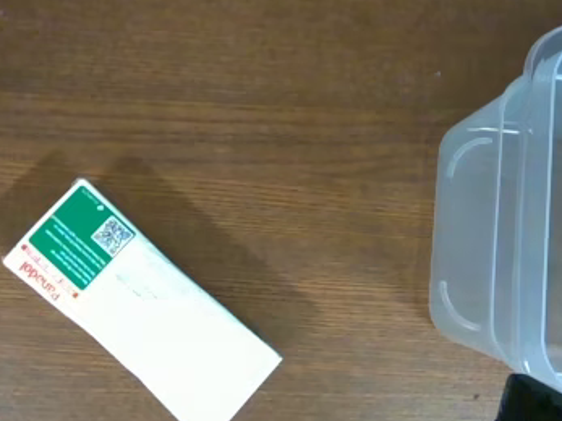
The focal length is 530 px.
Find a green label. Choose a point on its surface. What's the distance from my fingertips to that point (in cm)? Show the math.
Where the fingertips would meet: at (243, 406), depth ≈ 9.5 cm
Green label: at (81, 235), depth ≈ 22.9 cm
Forward = object depth − fingertip depth = 22.9 − 9.5 = 13.4 cm
Right of the fingertips ≈ -7.2 cm
Down from the fingertips ≈ -2.7 cm
Straight-line distance = √(forward² + right² + down²) = √(13.4² + (-7.2)² + (-2.7)²) = 15.4 cm
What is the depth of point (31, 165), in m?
0.259
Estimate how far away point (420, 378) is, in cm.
26.6
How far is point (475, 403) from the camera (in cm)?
26.7
